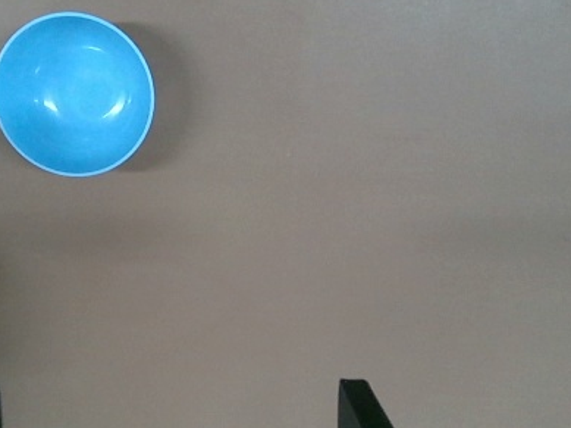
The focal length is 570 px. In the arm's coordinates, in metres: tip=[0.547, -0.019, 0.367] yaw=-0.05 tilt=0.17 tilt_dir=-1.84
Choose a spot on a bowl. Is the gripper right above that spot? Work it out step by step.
Bowl: pixel (72, 81)
Going straight down, the gripper lands at: (211, 141)
Offset right in the image: about -0.123 m
Offset up in the image: about 0.058 m
Image right, in the arm's axes = (cos(yaw), sin(yaw)) = (cos(-0.05), sin(-0.05)) = (0.999, -0.050)
Image up, in the arm's axes = (-sin(yaw), cos(yaw)) = (0.050, 0.999)
Move = offset right * image right + offset up * image up = -0.123 * (0.999, -0.050) + 0.058 * (0.050, 0.999) = (-0.120, 0.064) m
New position = tip + move = (0.547, -0.019) + (-0.120, 0.064) = (0.427, 0.045) m
Length of the move = sqrt((-0.120)^2 + 0.064^2) = 0.136 m
Lined up (within 0.02 m)? 0.136 >= 0.02, so no
